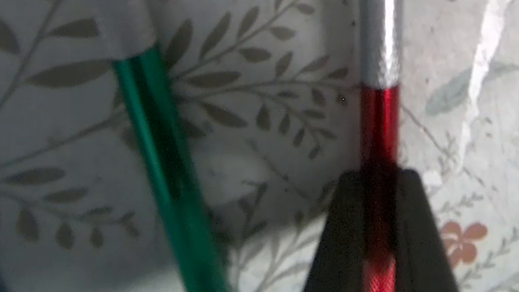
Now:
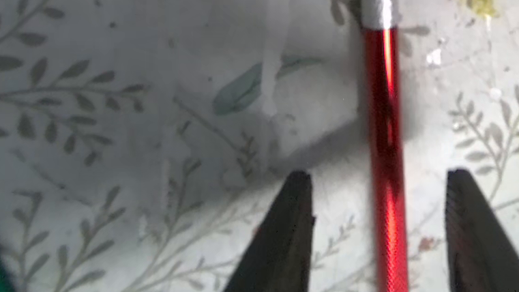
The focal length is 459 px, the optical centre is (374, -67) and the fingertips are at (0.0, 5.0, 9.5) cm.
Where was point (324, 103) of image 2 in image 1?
[518, 109]
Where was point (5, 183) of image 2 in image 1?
[237, 172]
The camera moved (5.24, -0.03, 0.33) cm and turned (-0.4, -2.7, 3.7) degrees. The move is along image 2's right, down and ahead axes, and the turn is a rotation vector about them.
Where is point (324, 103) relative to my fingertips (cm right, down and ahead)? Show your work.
Same point in image 1: (518, 109)
Lens distortion: small
With the camera's turn undone = (518, 109) rotated by (0.4, 2.7, -3.7) degrees = (553, 98)
Disparity in x = 553 − 324 = 229 px
Pixels from centre = 553 − 374 = 179 px
Depth = (focal length × move right − pixels from centre × move ahead) / disparity = (459 × 5.24 − 179 × 0.33) / 229 = (2405.16 − 59.07) / 229 = 2346.09 / 229 = 10.2 cm
Right of the camera ≈ -1.1 cm
Down from the camera ≈ 3.6 cm
Offset = (right, down, depth) − fingertips = (-1.1, 3.6, 10.2) − (0.0, 5.0, 9.5) = (-1.1, -1.4, 0.7) cm
Between the fingers? maybe
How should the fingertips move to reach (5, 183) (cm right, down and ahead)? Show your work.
Same point in image 1: (237, 172)
Lens distortion: small
With the camera's turn undone = (237, 172) rotated by (0.4, 2.7, -3.7) degrees = (276, 173)
Disparity in x = 276 − 5 = 271 px
Pixels from centre = 276 − 374 = -98 px
Depth = (focal length × move right − pixels from centre × move ahead) / disparity = (459 × 5.24 − (-98) × 0.33) / 271 = (2405.16 − (-32.34)) / 271 = 2437.5 / 271 = 9.0 cm
Right of the camera ≈ -7.3 cm
Down from the camera ≈ 4.6 cm
Offset = (right, down, depth) − fingertips = (-7.3, 4.6, 9.0) − (0.0, 5.0, 9.5) = (-7.3, -0.4, -0.5) cm
Between the fingers? no
